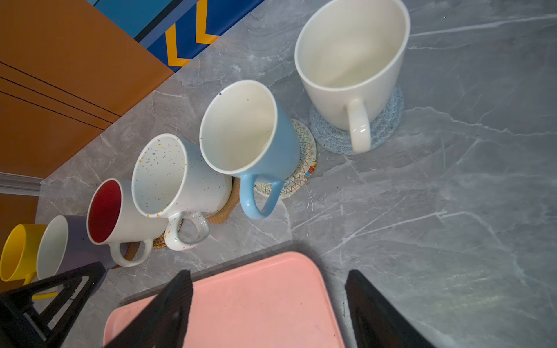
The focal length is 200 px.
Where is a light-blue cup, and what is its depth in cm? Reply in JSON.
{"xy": [265, 156], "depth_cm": 16.0}
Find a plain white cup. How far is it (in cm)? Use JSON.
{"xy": [352, 39], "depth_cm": 18.3}
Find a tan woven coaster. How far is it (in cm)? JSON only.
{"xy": [217, 219], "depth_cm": 28.7}
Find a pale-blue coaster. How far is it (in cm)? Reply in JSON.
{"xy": [333, 138], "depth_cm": 24.1}
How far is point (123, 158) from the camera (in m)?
0.44
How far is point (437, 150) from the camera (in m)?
0.20
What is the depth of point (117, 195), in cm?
30.0
